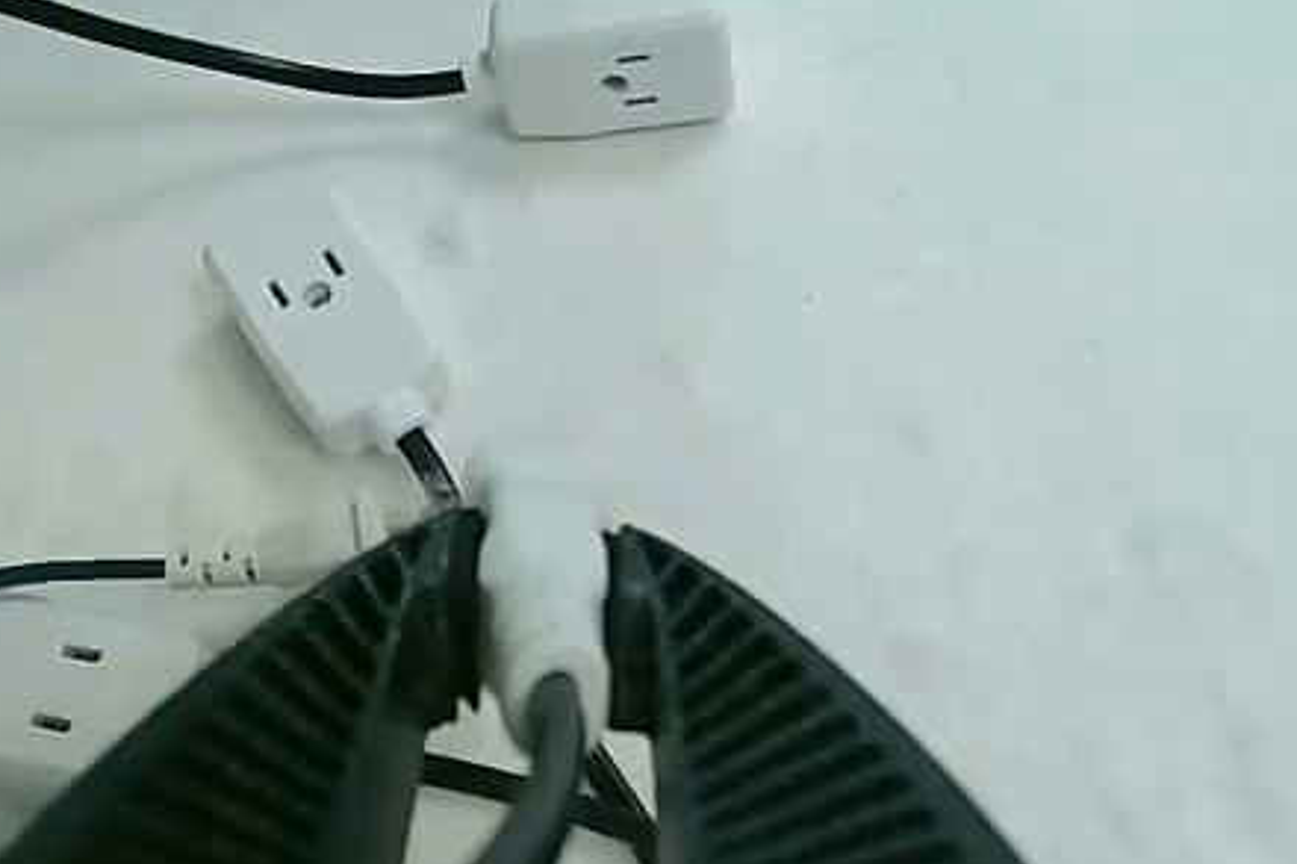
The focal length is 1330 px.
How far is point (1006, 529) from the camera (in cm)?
23.4
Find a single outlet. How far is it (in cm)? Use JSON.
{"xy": [319, 316], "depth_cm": 25.0}
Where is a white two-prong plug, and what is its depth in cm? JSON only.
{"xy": [532, 582], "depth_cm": 12.7}
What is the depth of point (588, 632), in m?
0.121
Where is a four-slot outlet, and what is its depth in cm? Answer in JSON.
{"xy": [7, 685], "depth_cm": 21.8}
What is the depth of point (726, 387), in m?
0.256
